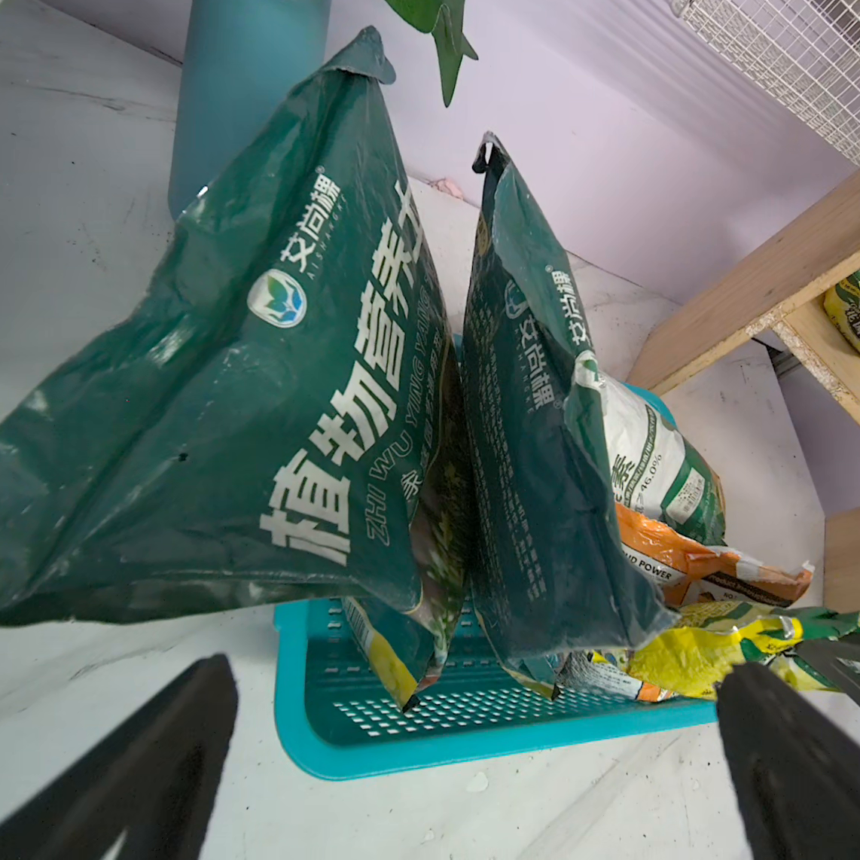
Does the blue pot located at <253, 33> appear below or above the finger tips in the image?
Above.
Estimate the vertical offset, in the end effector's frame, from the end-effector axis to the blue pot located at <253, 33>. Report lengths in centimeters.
13.5 centimeters up.
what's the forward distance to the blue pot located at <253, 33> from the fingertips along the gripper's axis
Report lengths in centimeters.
29.5 centimeters.
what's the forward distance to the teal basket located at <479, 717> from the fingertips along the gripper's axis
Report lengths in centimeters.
12.4 centimeters.
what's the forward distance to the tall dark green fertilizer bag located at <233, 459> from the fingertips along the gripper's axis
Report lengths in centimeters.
5.6 centimeters.
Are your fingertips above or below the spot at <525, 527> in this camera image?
Below.
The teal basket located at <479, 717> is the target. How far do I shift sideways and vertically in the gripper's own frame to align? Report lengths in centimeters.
0.6 centimeters left / 20.0 centimeters down.
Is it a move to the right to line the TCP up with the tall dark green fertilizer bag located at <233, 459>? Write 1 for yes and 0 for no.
0
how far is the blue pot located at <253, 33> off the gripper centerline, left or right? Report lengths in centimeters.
13.9 centimeters left.
